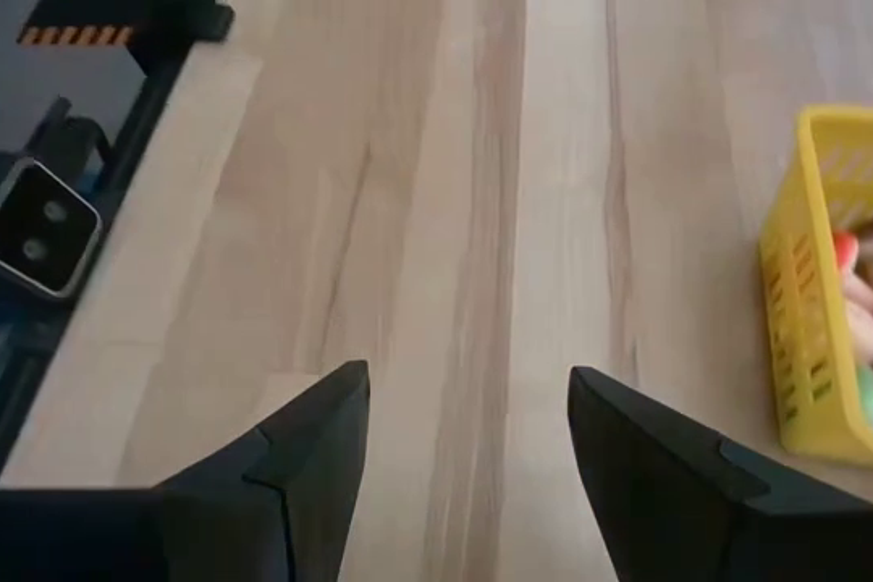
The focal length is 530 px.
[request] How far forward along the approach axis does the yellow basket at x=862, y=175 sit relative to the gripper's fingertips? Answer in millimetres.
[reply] 89 millimeters
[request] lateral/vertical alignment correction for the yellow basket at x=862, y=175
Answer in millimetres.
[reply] Right by 141 millimeters; up by 32 millimeters
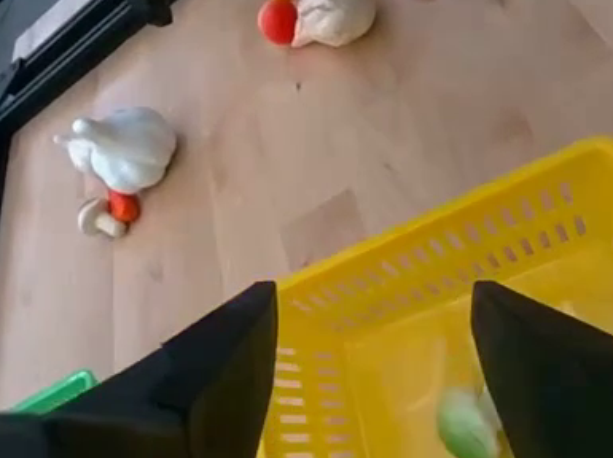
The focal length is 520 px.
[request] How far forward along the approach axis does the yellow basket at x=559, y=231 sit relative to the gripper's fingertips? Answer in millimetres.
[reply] 85 millimeters
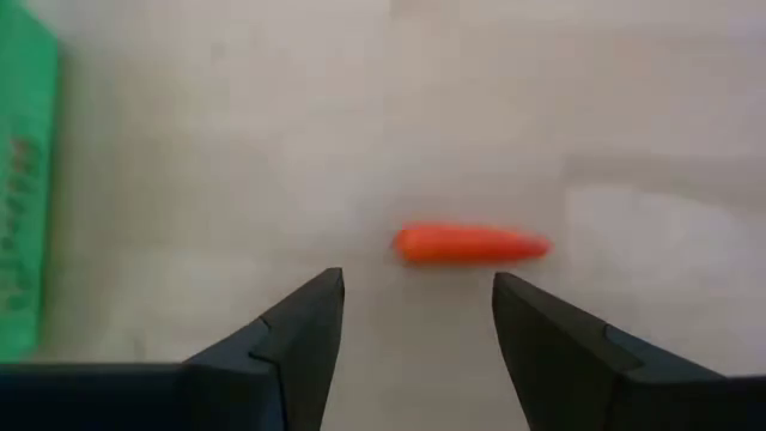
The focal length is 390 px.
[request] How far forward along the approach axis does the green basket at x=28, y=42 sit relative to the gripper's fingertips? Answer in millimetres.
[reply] 53 millimeters
